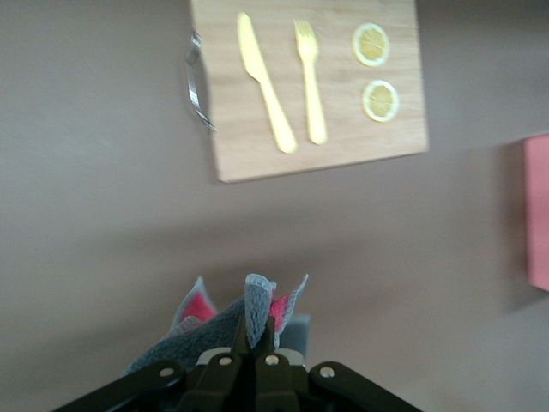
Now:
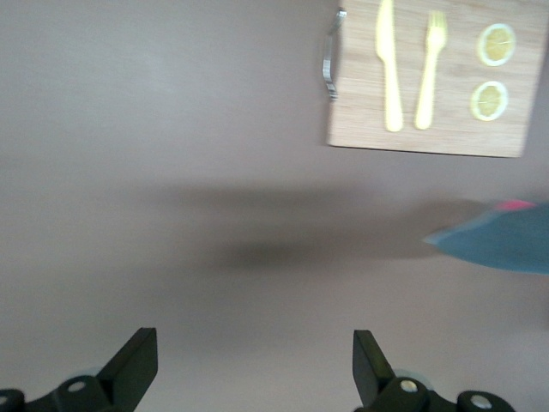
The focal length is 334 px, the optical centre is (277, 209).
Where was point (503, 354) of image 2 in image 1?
[470, 354]
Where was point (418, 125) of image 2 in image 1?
[314, 140]
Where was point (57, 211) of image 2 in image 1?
out of view
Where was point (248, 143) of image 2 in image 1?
[120, 202]
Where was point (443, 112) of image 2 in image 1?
[337, 121]
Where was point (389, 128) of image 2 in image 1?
[282, 150]
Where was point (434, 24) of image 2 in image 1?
[301, 34]
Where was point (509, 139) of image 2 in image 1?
[413, 134]
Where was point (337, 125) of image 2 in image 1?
[224, 159]
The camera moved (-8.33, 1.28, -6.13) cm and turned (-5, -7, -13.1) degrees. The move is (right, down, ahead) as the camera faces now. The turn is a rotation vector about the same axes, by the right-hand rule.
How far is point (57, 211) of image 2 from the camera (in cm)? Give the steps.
In image 1: out of view, so can't triangulate
Depth by eye ≈ 42.3 cm
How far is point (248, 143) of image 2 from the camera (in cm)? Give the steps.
In image 1: (120, 202)
Lens distortion: small
With the camera's turn undone = (120, 202) rotated by (5, 7, 13.1) degrees = (174, 144)
Disparity in x = 174 − 248 = -74 px
Pixels from centre = 174 − 277 = -103 px
Depth = (focal length × move right − pixels from centre × move ahead) / disparity = (334 × (-8.33) − (-103) × (-6.13)) / (-74) = (-2782.22 − 631.39) / (-74) = -3413.61 / (-74) = 46.1 cm
